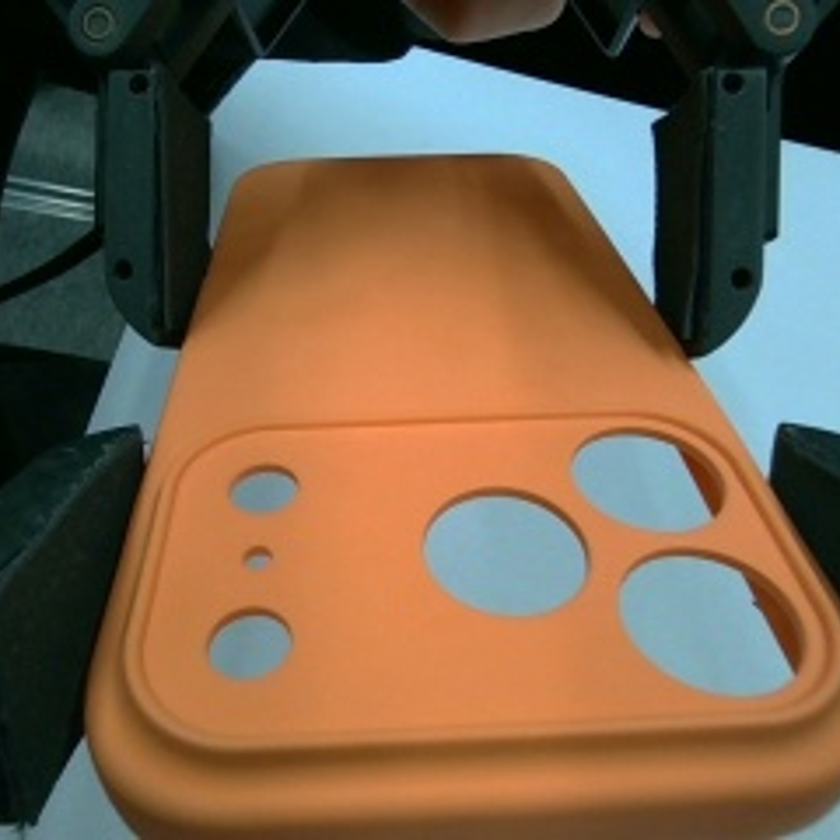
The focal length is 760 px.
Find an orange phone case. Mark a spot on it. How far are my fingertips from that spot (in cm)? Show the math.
Where the fingertips would meet: at (450, 463), depth ≈ 11.2 cm
Orange phone case: at (432, 341), depth ≈ 10.1 cm
Ahead = object depth - fingertip depth = 10.1 - 11.2 = -1.1 cm
Right of the fingertips ≈ -0.3 cm
Down from the fingertips ≈ -1.7 cm
Total distance = √(ahead² + right² + down²) = √((-1.1)² + (-0.3)² + (-1.7)²) = 2.0 cm
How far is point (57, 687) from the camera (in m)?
0.067
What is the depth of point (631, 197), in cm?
42.6
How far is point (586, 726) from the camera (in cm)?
6.1
